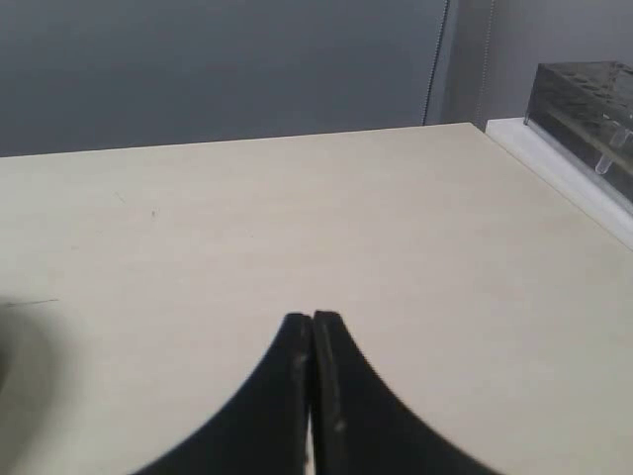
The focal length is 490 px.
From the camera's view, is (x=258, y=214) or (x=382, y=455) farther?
(x=258, y=214)

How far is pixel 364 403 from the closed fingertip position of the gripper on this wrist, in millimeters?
44

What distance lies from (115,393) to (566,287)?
35.7 cm

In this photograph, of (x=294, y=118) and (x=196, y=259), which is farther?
(x=294, y=118)

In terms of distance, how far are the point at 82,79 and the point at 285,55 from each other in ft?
1.105

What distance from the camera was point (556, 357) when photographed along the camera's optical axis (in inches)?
13.69

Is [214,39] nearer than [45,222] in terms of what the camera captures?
No

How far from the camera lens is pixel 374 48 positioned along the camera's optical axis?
34.64 inches

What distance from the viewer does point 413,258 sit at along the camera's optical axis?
443 mm

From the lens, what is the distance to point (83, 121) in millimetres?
839

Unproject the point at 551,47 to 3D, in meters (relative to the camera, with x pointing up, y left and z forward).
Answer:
(0.265, -0.372, 0.775)

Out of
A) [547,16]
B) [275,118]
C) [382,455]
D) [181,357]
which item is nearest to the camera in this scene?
[382,455]

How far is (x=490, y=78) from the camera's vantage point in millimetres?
910

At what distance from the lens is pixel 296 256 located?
1.460 ft

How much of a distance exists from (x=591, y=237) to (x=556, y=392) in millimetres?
204

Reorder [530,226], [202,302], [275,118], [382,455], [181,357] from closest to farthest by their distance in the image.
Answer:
1. [382,455]
2. [181,357]
3. [202,302]
4. [530,226]
5. [275,118]

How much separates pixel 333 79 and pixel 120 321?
2.093 feet

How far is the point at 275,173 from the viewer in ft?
1.909

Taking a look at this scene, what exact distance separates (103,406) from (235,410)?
28.5 cm

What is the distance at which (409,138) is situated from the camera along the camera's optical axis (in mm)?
663

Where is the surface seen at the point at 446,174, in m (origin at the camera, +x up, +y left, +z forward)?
(0.049, -0.155, 0.577)

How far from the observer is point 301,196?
0.536 m

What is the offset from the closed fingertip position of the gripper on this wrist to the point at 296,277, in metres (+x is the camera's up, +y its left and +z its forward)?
(-0.021, 0.016, 0.301)

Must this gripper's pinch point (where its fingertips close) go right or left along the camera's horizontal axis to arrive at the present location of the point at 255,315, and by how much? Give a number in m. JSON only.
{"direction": "left", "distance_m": 0.046}

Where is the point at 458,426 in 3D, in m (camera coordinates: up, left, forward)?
(-0.129, -0.088, 0.301)

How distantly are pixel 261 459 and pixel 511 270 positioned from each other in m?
0.408

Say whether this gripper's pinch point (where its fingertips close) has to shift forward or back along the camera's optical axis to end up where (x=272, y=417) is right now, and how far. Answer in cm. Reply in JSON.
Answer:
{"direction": "back", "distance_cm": 4.7}
